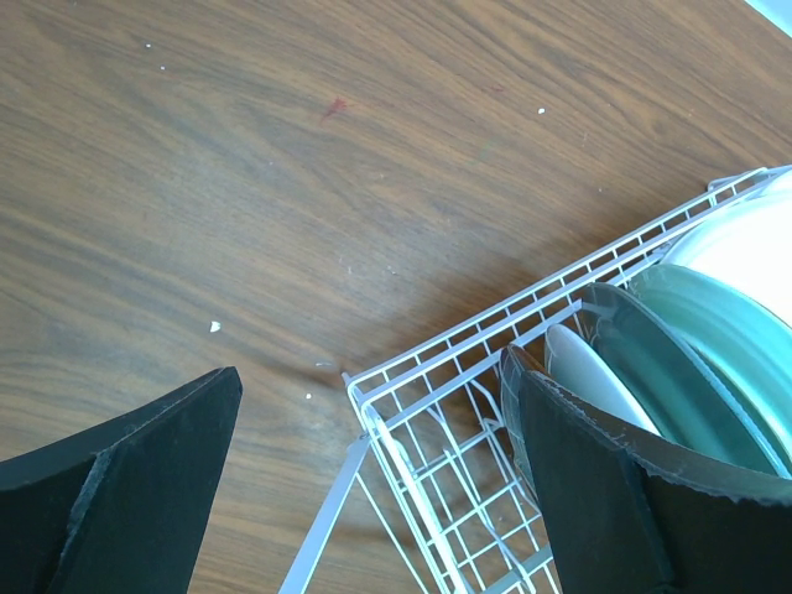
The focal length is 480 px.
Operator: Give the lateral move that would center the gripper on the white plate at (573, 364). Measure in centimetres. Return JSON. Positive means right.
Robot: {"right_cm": 10.9}
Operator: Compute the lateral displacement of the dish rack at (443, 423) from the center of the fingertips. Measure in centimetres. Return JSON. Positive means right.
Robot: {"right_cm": 4.2}
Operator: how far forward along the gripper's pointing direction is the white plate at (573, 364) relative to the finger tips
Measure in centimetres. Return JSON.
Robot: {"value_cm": 8.1}
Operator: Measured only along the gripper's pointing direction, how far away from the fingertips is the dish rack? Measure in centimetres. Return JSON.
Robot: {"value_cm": 11.1}
